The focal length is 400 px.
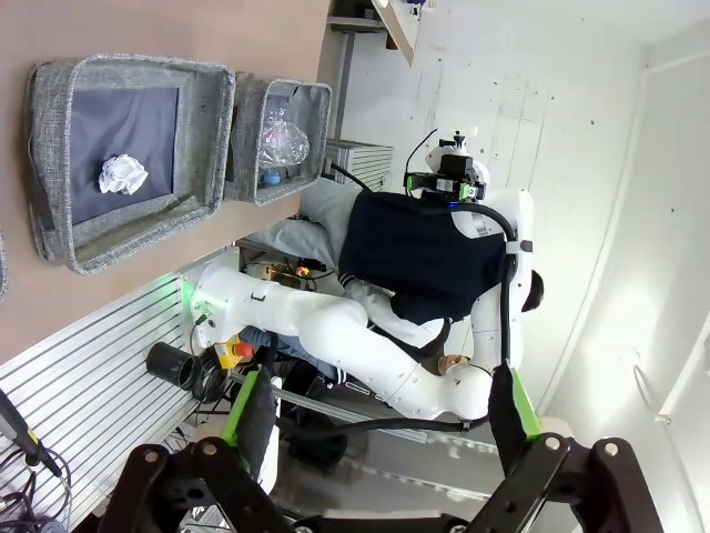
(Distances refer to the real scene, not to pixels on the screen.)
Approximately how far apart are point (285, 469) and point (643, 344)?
2886 millimetres

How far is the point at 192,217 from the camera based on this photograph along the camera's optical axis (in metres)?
0.525

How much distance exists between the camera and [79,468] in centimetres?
59.1

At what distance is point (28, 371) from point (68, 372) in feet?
0.298

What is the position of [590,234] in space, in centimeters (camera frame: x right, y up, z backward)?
(209.2, 34.1, -323.2)

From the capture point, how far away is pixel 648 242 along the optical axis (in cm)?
241.9

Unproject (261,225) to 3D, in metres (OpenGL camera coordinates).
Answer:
(-0.217, 0.102, -0.861)

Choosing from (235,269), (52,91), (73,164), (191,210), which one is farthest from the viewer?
(235,269)

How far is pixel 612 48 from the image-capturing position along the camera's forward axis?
2591 millimetres

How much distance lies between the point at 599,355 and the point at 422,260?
2652mm

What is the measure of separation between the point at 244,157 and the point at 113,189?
24.8cm

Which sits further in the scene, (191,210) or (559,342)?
(559,342)

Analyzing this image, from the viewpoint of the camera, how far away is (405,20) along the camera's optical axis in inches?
82.23

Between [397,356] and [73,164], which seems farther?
[397,356]

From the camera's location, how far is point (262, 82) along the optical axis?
0.576 metres

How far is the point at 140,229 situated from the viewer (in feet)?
1.515

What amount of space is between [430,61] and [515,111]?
0.828 m

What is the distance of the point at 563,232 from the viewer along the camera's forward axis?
3300 millimetres

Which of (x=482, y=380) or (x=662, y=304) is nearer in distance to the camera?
(x=482, y=380)

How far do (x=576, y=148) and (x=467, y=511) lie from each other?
3199 millimetres

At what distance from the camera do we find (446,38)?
2951 millimetres

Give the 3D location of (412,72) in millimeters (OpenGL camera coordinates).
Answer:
(442, 1695, -3118)

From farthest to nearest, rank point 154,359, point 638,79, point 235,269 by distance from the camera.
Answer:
point 638,79 > point 235,269 > point 154,359
